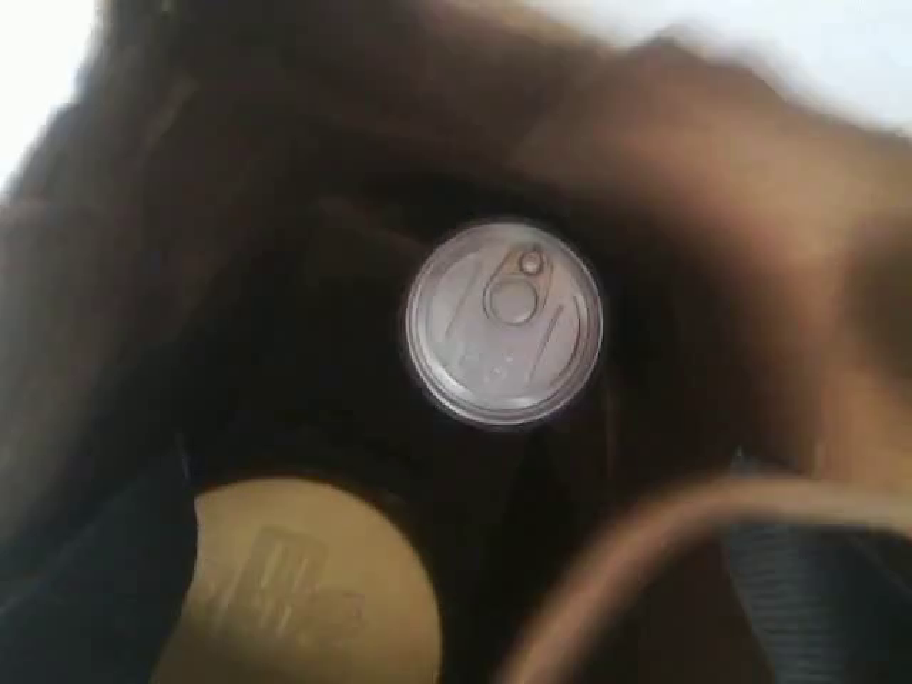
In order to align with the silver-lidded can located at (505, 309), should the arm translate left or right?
Right.

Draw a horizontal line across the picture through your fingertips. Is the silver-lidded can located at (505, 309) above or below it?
Above.

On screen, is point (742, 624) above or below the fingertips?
Below.

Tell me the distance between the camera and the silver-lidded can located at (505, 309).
Roughly 24 centimetres.

